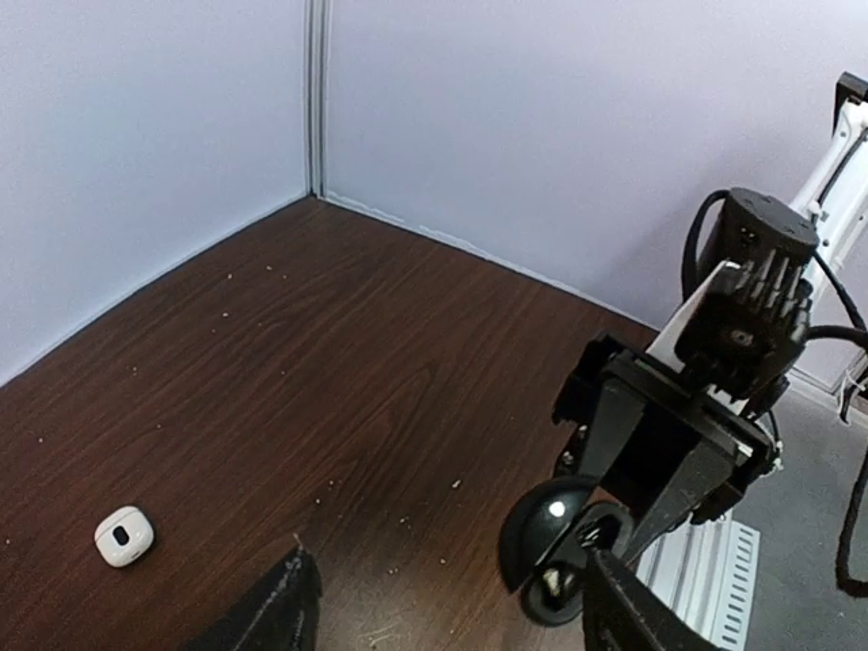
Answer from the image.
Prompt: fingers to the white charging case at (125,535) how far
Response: Roughly 13.6 inches.

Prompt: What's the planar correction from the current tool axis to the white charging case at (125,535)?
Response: Left: 10.5 inches; down: 7.0 inches.

